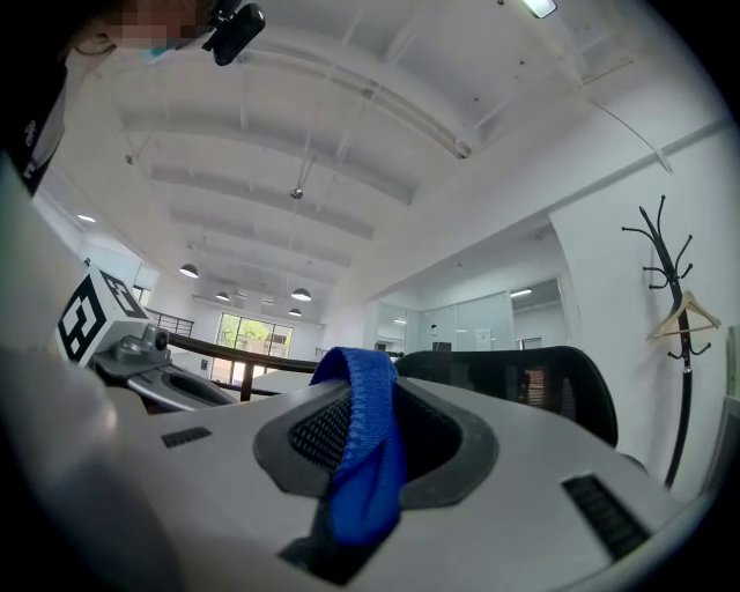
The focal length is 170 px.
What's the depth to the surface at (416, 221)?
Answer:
8.1 feet
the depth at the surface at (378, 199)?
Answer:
9.9 feet
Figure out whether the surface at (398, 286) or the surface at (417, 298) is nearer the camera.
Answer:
The surface at (398, 286)
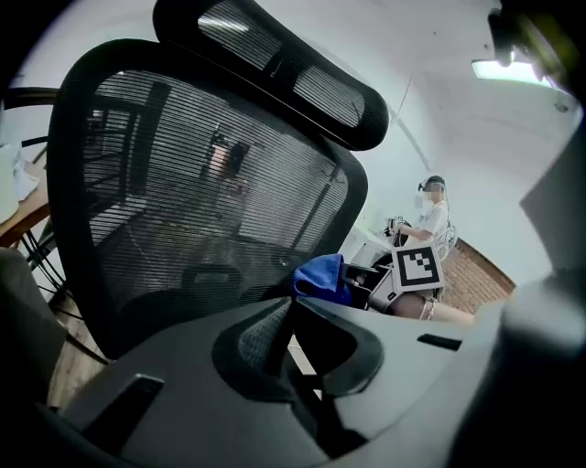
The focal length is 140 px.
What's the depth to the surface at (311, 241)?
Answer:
1.0 feet
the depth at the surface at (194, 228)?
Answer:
0.5 feet
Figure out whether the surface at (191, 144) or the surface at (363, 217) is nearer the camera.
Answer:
The surface at (191, 144)
